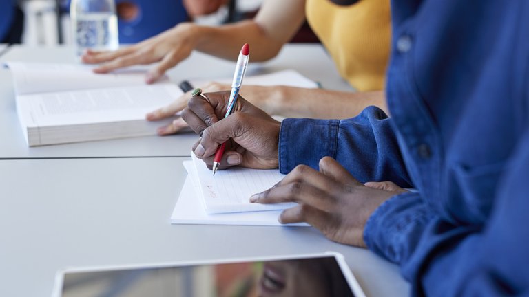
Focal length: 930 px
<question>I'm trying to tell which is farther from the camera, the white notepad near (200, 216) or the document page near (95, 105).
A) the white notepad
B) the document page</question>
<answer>B)</answer>
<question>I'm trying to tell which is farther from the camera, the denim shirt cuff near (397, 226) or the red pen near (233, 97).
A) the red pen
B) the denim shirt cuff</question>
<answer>A)</answer>
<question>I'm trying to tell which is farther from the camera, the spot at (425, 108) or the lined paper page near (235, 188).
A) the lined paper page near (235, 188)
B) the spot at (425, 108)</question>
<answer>A)</answer>
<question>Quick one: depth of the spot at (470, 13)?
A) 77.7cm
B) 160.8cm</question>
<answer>A)</answer>
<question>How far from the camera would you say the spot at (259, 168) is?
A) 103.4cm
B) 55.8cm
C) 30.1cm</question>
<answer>A)</answer>
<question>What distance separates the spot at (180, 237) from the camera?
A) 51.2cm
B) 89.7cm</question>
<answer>B)</answer>
